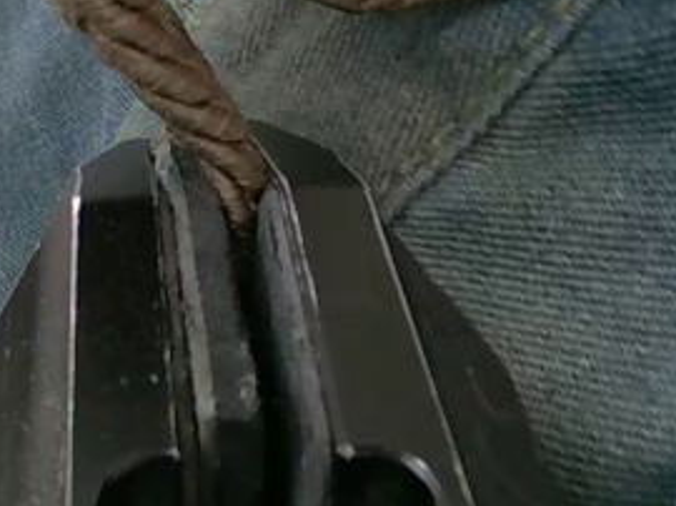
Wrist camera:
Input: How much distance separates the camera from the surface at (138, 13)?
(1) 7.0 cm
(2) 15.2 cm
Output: 1
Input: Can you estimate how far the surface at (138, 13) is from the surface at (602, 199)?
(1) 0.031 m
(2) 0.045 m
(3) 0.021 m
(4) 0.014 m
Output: 2
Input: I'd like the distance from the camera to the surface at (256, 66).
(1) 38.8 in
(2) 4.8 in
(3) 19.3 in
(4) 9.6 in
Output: 2
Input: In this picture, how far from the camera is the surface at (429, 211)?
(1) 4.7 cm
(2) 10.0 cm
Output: 2
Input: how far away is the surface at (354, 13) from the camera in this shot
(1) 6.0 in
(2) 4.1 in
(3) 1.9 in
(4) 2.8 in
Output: 2
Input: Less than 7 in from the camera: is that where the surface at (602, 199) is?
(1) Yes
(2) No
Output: 1
